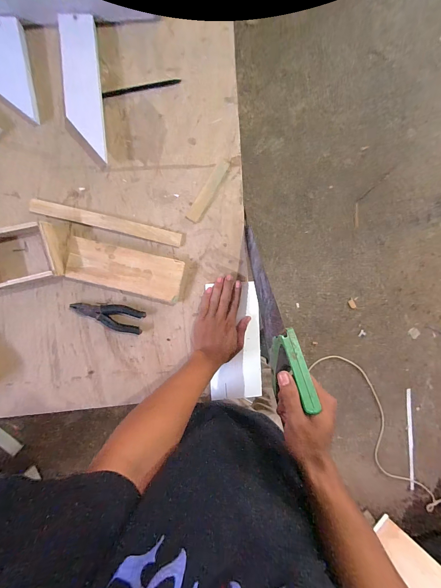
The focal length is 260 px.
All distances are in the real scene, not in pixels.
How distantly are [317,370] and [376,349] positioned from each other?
13.96 inches

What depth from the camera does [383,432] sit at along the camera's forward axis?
4.661 ft

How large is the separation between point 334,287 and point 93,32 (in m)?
1.297

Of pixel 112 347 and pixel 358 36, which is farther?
pixel 358 36

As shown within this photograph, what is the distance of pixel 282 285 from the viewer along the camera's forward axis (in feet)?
4.421

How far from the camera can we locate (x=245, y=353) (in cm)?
57.3

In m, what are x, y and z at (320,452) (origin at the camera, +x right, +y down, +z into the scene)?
(0.126, 0.200, 0.327)

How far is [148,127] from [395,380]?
1.615 meters

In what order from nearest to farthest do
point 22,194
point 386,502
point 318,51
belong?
point 22,194
point 318,51
point 386,502

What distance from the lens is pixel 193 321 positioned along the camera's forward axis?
55.9 cm

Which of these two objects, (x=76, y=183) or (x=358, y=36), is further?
(x=358, y=36)

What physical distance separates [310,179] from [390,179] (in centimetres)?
43.7

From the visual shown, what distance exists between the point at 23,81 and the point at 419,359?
6.040 ft

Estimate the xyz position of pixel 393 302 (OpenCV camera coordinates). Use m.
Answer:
(0.916, 0.046, 1.374)

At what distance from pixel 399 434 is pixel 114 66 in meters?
1.936

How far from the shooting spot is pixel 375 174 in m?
1.325

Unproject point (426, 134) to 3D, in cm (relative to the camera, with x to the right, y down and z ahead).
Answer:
(102.0, -79.1, 128.7)

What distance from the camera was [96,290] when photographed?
1.756ft

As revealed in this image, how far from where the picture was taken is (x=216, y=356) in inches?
19.98

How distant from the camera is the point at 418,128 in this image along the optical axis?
128.1 centimetres

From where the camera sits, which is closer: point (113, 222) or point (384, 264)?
point (113, 222)

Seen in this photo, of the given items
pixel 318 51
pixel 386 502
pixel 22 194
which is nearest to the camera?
pixel 22 194

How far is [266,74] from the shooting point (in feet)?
4.197
